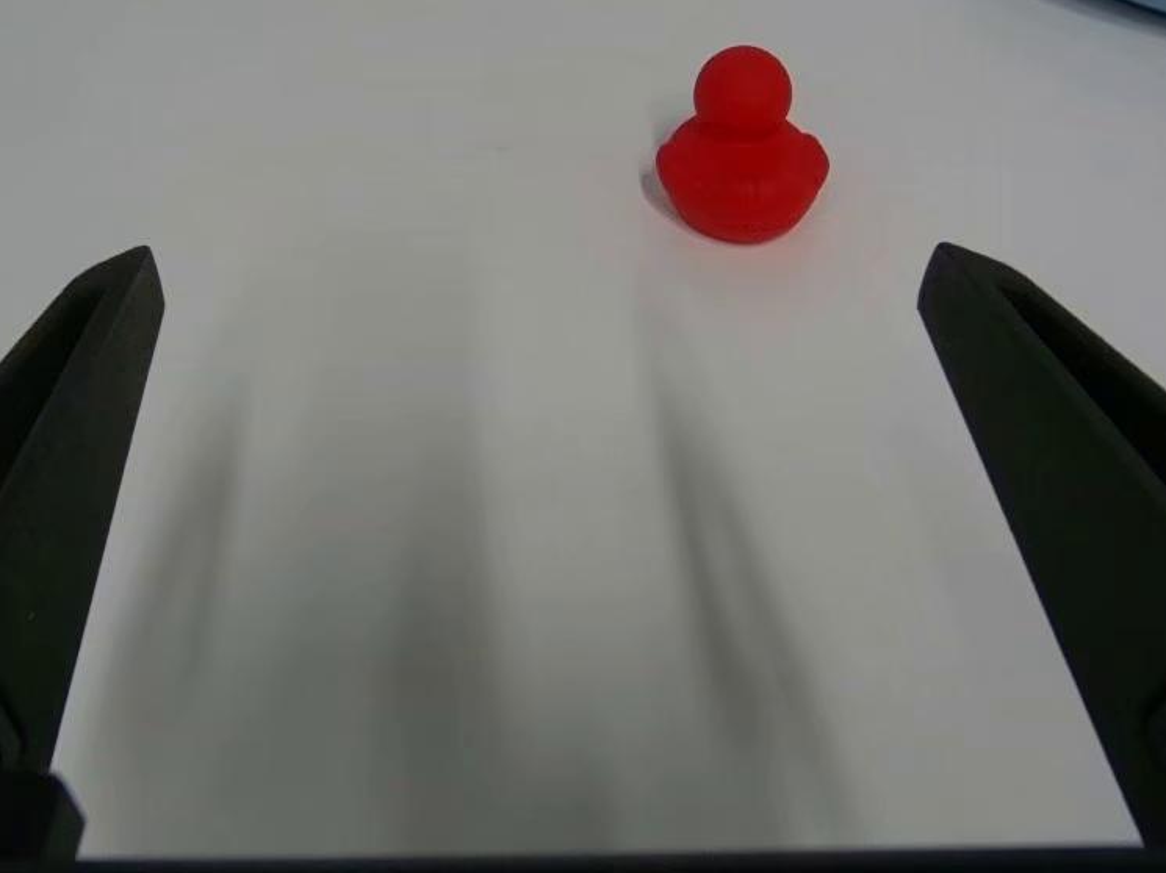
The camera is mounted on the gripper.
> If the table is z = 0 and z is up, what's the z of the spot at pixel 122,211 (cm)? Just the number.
0.0
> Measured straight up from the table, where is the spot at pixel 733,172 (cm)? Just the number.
2.0
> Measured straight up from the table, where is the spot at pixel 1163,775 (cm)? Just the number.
9.6
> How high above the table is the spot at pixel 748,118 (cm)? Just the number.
3.0
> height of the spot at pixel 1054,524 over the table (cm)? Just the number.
9.8
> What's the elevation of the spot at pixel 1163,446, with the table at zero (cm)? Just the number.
10.8
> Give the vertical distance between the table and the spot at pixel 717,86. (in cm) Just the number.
3.4
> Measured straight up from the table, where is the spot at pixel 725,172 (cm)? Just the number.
2.0
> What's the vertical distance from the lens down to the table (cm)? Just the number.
17.8
